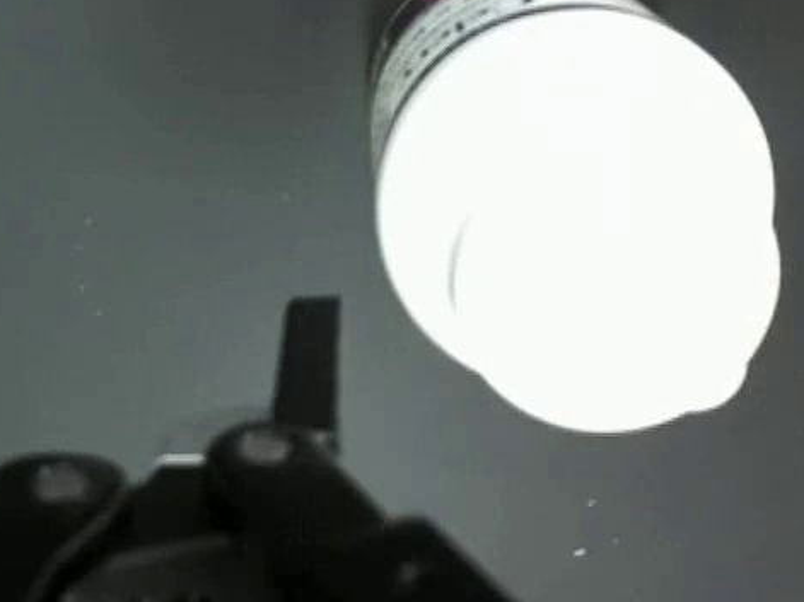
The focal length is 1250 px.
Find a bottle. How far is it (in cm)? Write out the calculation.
Position in the image: (570, 171)
Edges: (375, 203), (775, 180)
Size in pixels = sqrt((775 - 375)^2 + (203 - 180)^2) = 401 px
Actual size ≈ 5.3 cm
Depth = focal length * actual size / size in pixels = 1250 * 5.3 / 401 = 16.5 cm
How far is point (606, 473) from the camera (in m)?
0.279
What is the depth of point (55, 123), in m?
0.246
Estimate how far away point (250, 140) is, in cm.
24.9
